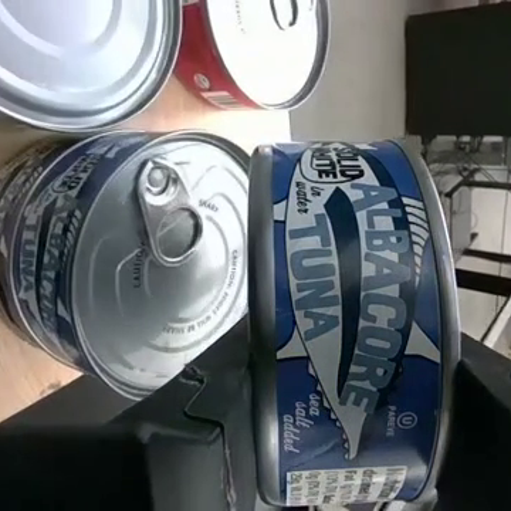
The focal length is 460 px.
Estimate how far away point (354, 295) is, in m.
0.08
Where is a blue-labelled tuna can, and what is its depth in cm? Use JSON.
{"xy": [345, 320], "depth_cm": 7.7}
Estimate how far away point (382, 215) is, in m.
0.08
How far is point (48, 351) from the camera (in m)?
0.14
